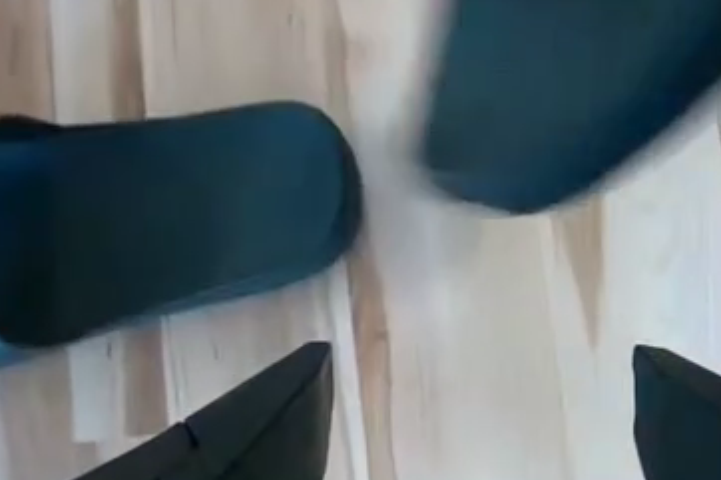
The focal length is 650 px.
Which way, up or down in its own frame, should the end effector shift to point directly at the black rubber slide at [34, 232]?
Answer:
down
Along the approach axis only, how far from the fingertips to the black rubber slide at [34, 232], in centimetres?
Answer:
15.7
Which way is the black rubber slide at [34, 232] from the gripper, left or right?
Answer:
left
